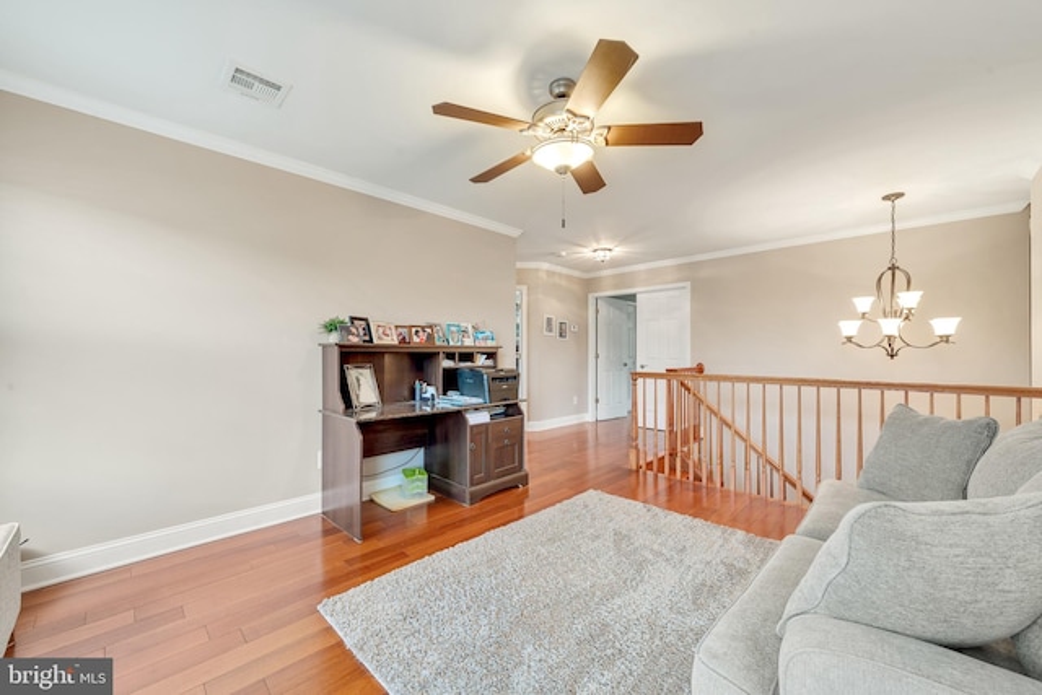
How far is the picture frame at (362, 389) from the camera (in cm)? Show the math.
Opposite edges: (357, 364), (366, 409)
True span ≈ 33.1 cm
Span in the image = √((366 − 357)² + (409 − 364)²) = 46 px
Focal length ≈ 420 px
Distance = focal length × true span / span in the image = 420 × 33.1 / 46 = 302.2 cm
